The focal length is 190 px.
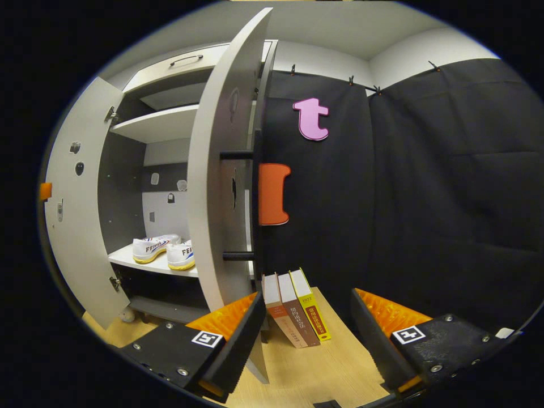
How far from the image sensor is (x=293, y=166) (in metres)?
0.790

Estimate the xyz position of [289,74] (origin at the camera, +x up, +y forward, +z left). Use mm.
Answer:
(812, 746, -48)

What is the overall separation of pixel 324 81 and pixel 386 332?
1146 millimetres

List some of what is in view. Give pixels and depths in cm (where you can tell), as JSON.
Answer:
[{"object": "wooden floor", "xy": [332, 368]}, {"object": "shoes", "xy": [162, 249], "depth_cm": 48.5}]

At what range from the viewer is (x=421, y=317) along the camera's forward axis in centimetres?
6.0

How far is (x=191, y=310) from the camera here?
1.484ft

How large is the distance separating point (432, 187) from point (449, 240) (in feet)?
0.855

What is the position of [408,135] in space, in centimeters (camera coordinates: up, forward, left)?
(39.0, 61.5, -63.1)

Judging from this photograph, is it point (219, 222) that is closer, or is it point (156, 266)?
point (219, 222)

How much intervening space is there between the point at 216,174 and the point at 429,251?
0.802m

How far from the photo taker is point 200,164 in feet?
0.384

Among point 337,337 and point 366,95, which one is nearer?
point 337,337

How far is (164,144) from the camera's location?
633mm

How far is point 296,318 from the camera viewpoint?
0.377 m

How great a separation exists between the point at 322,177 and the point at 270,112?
43.7 centimetres

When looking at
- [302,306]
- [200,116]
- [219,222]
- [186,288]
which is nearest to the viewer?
[200,116]

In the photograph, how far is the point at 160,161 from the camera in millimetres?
639

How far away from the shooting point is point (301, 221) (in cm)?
80.4
